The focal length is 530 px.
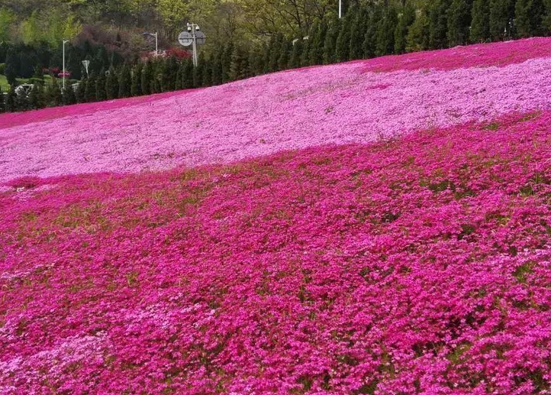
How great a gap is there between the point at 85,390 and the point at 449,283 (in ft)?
10.1

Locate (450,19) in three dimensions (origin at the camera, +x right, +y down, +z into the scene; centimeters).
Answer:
(791, -805, 2352)

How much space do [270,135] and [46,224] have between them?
18.7 feet

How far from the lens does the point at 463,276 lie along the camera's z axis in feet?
15.3

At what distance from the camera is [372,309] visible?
460 centimetres

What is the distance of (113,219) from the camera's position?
27.8 feet

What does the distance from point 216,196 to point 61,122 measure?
17826 mm

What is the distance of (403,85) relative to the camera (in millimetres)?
14410

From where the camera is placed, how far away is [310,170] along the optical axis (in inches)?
351

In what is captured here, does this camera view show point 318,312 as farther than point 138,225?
No

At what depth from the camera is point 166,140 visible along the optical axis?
49.5ft

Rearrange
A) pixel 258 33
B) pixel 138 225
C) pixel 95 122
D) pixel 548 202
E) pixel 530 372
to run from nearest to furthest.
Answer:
pixel 530 372 → pixel 548 202 → pixel 138 225 → pixel 95 122 → pixel 258 33

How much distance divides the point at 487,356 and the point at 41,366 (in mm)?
3584

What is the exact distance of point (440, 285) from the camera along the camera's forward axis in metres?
4.65

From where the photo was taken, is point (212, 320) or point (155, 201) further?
point (155, 201)

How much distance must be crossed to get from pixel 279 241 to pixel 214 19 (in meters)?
60.9

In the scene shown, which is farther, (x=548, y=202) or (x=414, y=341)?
(x=548, y=202)

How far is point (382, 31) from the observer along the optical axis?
26244 mm

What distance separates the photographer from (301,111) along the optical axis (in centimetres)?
1467

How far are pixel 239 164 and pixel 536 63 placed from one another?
309 inches

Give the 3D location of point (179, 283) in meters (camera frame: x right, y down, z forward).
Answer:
(-1.02, 0.90, 5.73)

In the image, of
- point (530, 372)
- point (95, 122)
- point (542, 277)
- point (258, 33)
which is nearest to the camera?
point (530, 372)

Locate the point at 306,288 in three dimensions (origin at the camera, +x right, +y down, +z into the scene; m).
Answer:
(0.29, 0.84, 5.11)
